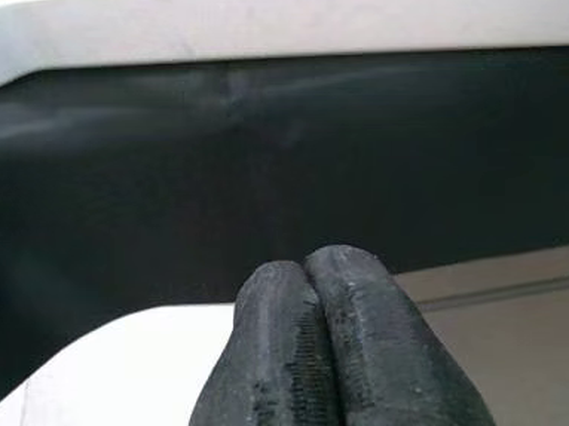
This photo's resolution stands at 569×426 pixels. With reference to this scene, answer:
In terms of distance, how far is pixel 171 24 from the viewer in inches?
11.12

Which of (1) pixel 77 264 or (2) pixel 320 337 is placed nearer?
(2) pixel 320 337

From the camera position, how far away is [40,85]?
0.991 feet

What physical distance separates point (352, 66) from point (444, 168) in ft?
0.227

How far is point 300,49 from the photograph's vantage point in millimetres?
284

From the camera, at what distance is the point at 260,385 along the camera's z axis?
0.211 feet

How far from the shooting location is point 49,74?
0.308 metres

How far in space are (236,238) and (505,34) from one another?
0.161 meters

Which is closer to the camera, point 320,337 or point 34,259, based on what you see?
point 320,337

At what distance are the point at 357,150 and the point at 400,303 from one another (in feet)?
0.722

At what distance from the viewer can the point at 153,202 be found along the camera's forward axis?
0.978 ft

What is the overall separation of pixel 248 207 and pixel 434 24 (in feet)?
0.401

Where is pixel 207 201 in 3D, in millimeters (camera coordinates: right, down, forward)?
(-39, -6, 301)

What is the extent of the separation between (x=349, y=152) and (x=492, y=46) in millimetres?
79

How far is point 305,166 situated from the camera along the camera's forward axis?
0.963 feet

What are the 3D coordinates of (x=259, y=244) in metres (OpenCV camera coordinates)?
(-0.014, 0.016, 0.320)

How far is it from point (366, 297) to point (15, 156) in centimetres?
24.5

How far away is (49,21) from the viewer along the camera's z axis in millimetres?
290

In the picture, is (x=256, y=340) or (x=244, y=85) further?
(x=244, y=85)

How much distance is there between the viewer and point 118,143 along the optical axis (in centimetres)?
27.7

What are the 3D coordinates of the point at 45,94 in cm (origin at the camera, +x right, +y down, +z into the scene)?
(-11.8, -5.9, 29.5)
